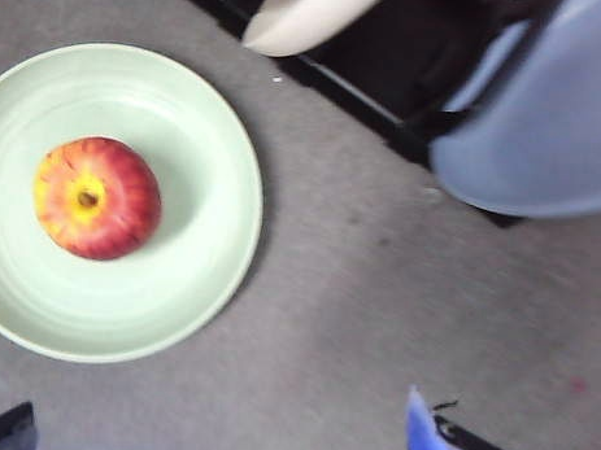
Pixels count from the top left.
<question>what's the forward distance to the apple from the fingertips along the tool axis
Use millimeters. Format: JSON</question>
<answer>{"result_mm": 215}</answer>
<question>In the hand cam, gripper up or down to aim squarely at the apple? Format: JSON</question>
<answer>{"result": "up"}</answer>
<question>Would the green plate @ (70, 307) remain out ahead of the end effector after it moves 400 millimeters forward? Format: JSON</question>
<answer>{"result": false}</answer>
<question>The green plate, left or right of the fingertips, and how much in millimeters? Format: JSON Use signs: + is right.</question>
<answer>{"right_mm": -101}</answer>
